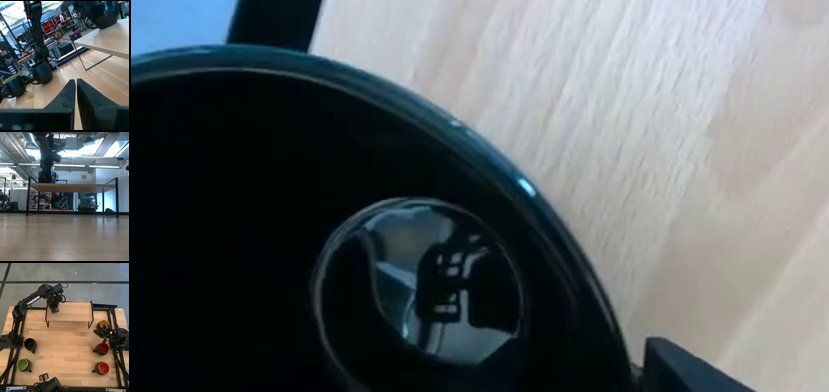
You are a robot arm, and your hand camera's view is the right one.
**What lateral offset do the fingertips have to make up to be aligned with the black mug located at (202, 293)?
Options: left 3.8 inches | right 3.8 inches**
left 3.8 inches

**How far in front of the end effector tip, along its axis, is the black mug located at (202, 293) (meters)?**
0.030 meters.

